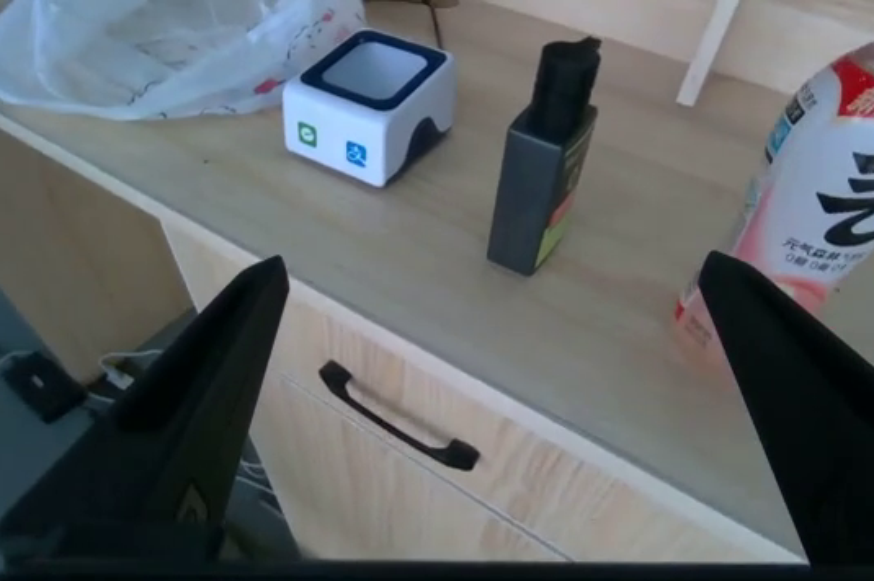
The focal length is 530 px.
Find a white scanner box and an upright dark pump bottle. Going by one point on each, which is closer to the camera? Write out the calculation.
White scanner box: at (366, 106), depth ≈ 37.7 cm
Upright dark pump bottle: at (546, 164), depth ≈ 28.7 cm
Depths: 28.7 < 37.7
Answer: upright dark pump bottle
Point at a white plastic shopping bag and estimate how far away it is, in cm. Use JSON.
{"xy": [151, 57], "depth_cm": 50.6}
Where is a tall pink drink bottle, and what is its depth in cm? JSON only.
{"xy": [853, 180], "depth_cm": 20.4}
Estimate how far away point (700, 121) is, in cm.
51.0
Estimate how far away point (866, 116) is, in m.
0.195
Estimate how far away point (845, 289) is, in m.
0.370
